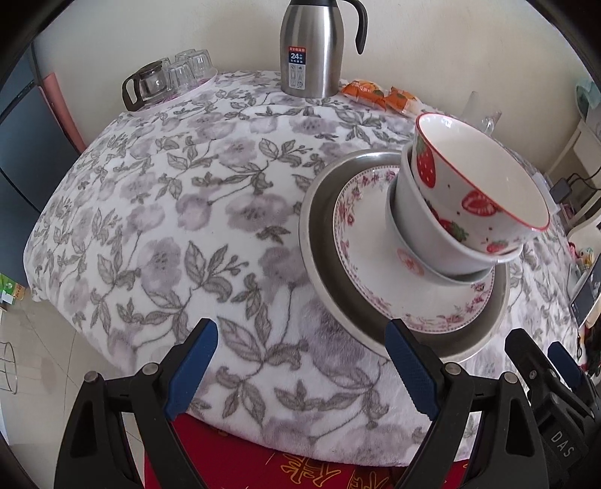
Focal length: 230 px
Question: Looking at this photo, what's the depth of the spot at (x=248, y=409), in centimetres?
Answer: Roughly 17.7 cm from the viewpoint.

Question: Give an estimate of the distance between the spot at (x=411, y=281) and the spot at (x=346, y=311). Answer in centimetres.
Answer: Around 9.0 cm, point to point.

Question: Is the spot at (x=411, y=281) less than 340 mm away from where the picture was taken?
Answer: yes

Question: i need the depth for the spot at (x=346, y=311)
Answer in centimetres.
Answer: Depth: 16.0 cm.

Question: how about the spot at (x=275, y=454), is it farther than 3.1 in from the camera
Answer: yes

